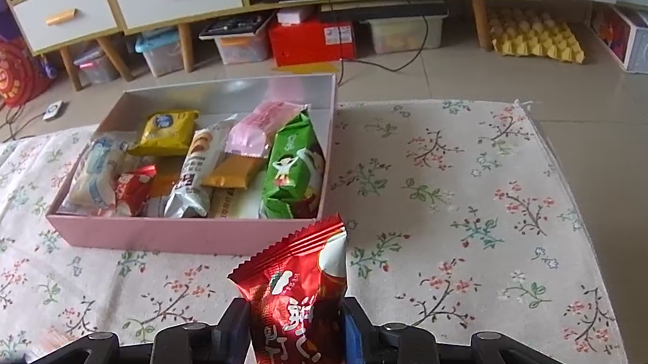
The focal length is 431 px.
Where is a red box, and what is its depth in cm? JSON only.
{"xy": [312, 40], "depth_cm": 105.0}
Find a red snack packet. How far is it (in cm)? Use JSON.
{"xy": [304, 314], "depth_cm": 11.5}
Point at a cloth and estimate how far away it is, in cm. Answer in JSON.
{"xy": [468, 222], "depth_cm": 31.4}
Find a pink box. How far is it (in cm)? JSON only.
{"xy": [179, 233], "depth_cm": 31.6}
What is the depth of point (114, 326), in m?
0.297
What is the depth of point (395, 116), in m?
0.413
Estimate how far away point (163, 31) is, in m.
1.138
